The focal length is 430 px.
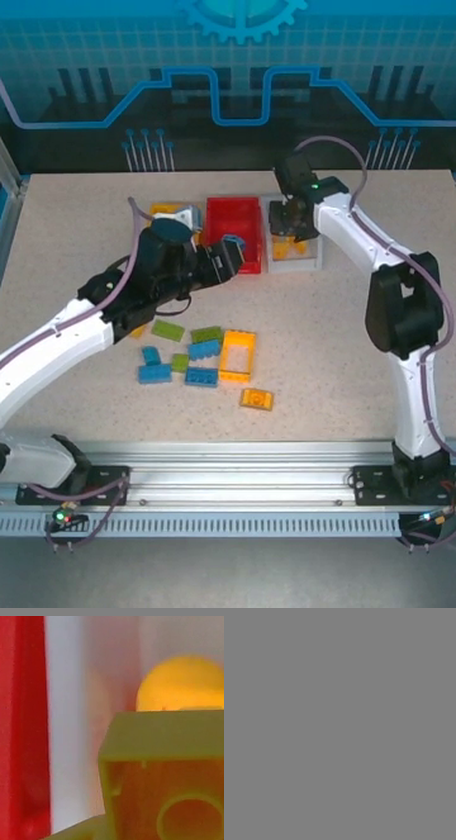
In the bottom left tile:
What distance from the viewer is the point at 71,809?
0.422ft

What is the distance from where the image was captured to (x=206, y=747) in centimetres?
7.0

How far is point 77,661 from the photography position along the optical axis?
0.425ft

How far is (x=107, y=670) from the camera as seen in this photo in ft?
0.511

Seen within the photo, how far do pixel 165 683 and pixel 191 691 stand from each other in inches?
0.41

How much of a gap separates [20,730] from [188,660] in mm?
68

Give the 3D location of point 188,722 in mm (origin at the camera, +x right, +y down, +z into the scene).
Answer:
(14, -1, 80)

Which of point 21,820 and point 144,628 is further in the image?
point 144,628

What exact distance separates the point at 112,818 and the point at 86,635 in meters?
0.075

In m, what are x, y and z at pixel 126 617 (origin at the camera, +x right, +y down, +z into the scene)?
(0.006, -0.046, 0.178)

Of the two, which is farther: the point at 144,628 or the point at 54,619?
the point at 144,628

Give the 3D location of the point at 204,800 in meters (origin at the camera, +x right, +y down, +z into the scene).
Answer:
(0.017, 0.013, 0.079)

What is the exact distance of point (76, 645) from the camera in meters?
0.129

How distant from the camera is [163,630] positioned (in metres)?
0.196

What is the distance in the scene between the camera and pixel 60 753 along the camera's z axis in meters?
0.129

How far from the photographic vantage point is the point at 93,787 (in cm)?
13.5

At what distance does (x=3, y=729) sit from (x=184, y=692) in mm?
66

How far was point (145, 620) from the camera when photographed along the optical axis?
0.650 ft

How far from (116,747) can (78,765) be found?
5.6 centimetres
